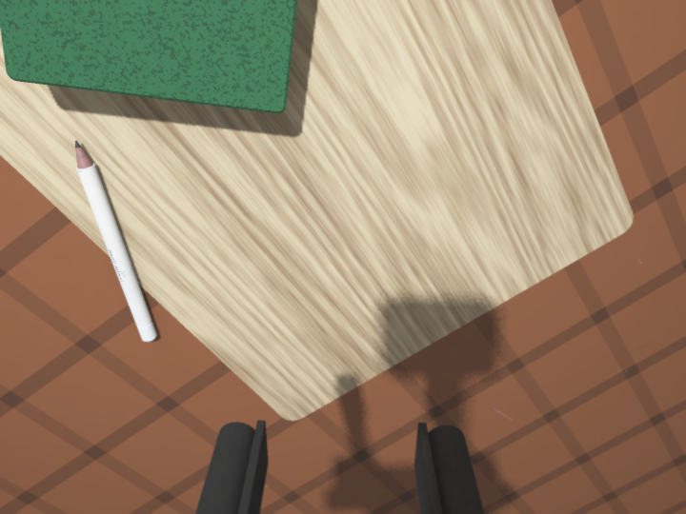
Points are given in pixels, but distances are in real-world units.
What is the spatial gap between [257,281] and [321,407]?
91mm

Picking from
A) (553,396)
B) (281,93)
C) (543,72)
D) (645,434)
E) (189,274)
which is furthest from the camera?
(645,434)

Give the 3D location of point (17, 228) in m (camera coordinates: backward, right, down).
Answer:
(-0.227, -0.137, -0.012)

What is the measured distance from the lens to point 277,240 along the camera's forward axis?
0.245m

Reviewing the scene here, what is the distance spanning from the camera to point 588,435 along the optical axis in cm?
34.3

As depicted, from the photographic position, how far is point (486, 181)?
0.244 meters

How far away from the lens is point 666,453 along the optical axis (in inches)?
14.32

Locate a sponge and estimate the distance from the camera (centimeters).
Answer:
(155,49), 17.6 centimeters

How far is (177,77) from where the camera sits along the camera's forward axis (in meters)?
0.181

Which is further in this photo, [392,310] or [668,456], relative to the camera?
[668,456]

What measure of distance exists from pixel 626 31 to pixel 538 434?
0.234 metres

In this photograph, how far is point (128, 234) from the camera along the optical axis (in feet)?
0.769

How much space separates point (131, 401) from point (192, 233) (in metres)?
0.105

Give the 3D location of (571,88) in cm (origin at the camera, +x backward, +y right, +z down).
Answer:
(-22.8, 9.7, -7.1)

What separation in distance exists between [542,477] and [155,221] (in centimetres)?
29.7

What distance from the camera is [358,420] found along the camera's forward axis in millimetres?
310

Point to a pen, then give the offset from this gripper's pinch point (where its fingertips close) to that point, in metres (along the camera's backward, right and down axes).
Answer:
(114, 243), offset (-0.116, -0.096, -0.045)

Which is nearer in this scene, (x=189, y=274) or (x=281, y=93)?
(x=281, y=93)

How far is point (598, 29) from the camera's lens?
217mm
